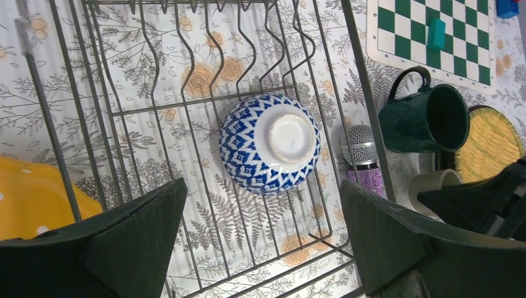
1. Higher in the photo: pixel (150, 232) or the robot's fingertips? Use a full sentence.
In the photo, the robot's fingertips appear higher than pixel (150, 232).
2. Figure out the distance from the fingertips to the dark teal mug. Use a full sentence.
The straight-line distance between the gripper tips and the dark teal mug is 275 mm.
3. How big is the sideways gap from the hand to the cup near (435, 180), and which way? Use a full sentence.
The left/right displacement of the cup near (435, 180) relative to the tool tip is 233 mm right.
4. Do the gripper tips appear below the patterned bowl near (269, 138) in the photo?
Yes.
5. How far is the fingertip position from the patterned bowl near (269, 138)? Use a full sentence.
The gap between the jaw tips and the patterned bowl near (269, 138) is about 104 mm.
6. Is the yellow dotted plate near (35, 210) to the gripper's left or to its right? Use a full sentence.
With respect to the fingers, the yellow dotted plate near (35, 210) is located on the left.
